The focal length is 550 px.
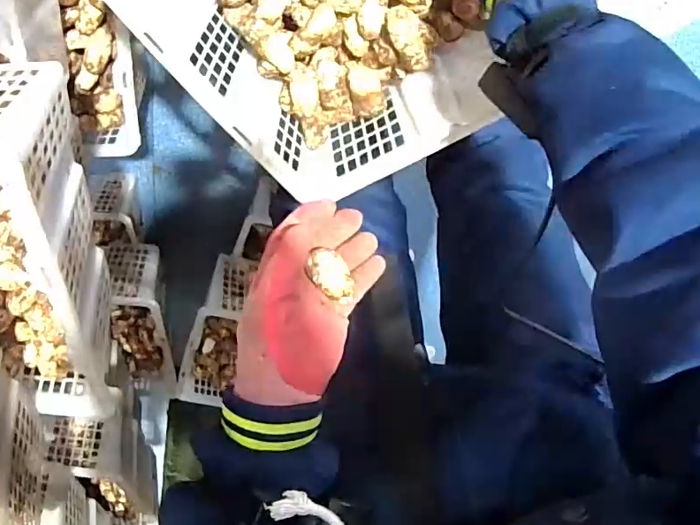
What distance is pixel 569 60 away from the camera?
0.994ft

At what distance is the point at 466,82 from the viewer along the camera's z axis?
0.501m

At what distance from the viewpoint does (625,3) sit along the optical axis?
45.4 centimetres

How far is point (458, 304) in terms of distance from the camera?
0.607 m

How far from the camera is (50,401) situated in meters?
0.500

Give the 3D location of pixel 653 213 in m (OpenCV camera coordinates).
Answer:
(0.163, -0.025, 0.260)

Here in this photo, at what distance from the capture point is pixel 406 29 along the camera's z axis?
0.483 m

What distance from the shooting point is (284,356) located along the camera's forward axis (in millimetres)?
343

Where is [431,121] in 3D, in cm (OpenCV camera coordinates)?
(7.7, -13.3, 49.9)

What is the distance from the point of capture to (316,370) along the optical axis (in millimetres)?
369

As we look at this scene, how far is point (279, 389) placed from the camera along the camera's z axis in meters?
0.341
